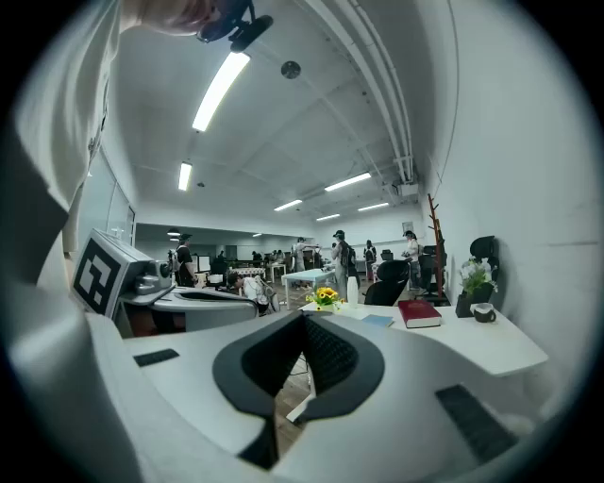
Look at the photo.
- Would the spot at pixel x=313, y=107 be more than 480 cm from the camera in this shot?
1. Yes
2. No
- 2
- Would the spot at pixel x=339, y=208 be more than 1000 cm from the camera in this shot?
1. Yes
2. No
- 2
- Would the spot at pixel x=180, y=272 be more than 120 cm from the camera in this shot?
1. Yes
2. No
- 1
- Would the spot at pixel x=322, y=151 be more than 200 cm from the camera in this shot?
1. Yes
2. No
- 1
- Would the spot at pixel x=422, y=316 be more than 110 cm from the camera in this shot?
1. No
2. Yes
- 1
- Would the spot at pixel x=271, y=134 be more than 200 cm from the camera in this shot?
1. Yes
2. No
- 1
